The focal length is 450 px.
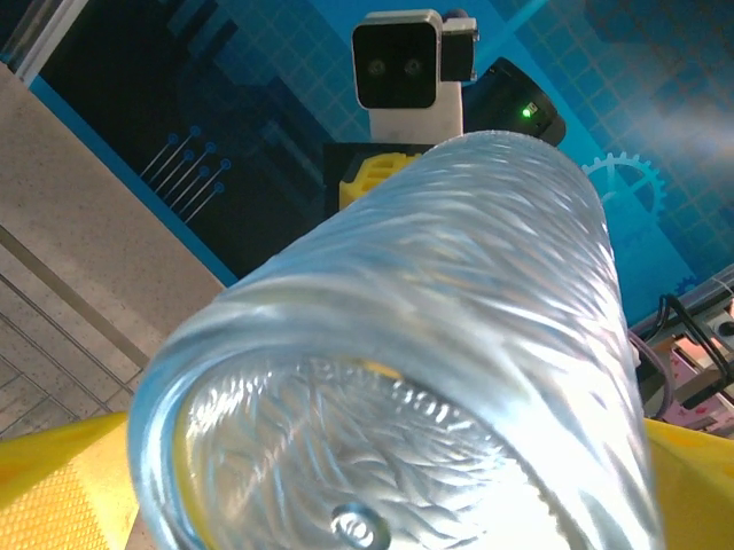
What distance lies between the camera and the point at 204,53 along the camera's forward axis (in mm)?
707

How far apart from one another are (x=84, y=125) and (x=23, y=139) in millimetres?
172

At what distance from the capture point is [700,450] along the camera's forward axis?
7.3 centimetres

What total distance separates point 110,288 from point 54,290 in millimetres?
70

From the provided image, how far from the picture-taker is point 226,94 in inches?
28.49

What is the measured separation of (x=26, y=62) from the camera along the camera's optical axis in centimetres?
71.7

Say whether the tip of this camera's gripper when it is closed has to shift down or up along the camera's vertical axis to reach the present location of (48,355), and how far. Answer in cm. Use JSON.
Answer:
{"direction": "down", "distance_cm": 4.8}

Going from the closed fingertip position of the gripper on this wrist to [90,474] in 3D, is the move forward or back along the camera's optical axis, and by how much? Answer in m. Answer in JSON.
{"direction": "back", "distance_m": 0.019}

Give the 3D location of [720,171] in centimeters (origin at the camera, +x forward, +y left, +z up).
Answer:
(66.4, -53.2, 15.5)

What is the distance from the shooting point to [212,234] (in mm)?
805

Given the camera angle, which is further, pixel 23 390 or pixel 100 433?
pixel 23 390

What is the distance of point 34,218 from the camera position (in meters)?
0.54

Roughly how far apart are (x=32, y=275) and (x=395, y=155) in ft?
1.54

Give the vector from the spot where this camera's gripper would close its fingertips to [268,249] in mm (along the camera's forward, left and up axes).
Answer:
(708, 177, 79)

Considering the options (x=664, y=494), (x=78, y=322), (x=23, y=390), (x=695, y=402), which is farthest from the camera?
(x=695, y=402)

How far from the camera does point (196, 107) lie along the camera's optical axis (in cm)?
73.6

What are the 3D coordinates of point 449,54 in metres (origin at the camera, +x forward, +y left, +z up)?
(0.214, -0.040, 0.106)

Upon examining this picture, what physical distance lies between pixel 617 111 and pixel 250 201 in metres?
0.60

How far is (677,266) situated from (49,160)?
0.97m

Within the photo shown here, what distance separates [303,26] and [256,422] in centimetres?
73.4

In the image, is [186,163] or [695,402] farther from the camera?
[186,163]

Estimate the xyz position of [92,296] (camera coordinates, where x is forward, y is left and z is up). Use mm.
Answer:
(533, 331, -26)

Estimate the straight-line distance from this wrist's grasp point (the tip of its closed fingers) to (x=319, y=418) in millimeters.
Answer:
35

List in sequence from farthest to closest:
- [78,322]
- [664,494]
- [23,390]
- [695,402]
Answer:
[695,402] > [78,322] > [23,390] > [664,494]

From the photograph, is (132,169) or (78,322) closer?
(78,322)

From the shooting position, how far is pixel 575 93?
2.148 feet

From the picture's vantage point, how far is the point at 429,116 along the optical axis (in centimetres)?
23.4
